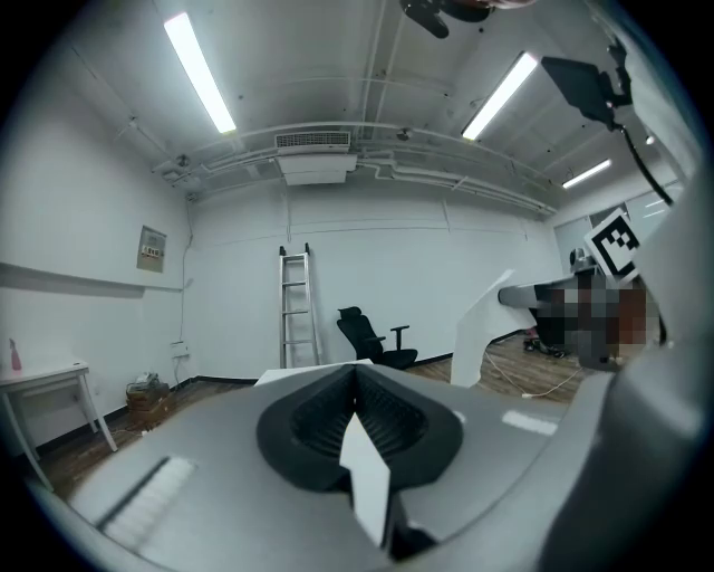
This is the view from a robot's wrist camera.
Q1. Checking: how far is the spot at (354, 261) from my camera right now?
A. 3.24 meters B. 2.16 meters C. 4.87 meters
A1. B.

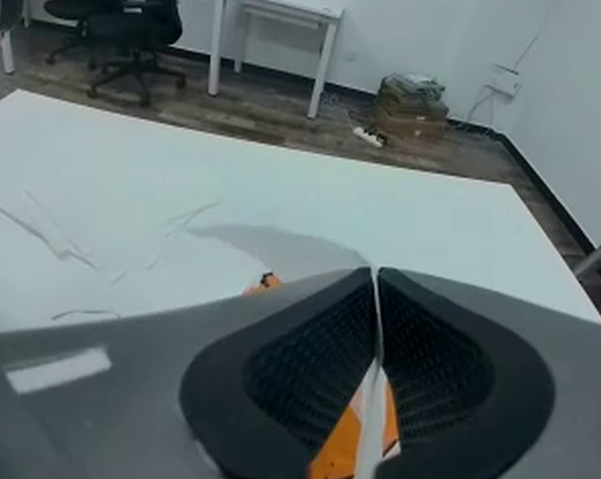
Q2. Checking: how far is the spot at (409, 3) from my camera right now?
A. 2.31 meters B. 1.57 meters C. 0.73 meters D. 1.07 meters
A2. B.

